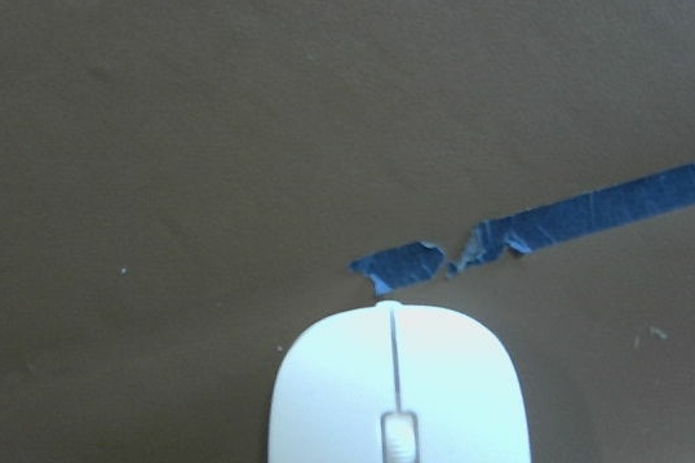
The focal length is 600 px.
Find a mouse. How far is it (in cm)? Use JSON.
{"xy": [397, 408], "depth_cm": 12.8}
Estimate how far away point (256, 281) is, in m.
0.14
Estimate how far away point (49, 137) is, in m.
0.14
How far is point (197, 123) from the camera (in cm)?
13.8
